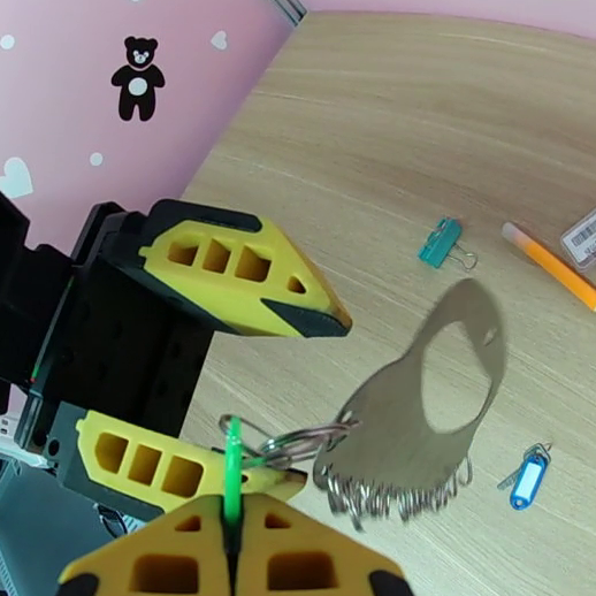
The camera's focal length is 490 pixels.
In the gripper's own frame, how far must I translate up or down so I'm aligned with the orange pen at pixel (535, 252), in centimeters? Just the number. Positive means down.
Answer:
+7.2
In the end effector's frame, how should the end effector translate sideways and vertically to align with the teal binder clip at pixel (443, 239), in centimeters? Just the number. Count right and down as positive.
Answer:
[+21.7, +9.2]
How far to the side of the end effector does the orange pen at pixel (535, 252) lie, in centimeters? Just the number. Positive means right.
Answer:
+28.7
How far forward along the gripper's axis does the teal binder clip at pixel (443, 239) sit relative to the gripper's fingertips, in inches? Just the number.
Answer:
14.4
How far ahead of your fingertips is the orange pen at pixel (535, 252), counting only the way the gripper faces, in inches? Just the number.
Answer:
11.6
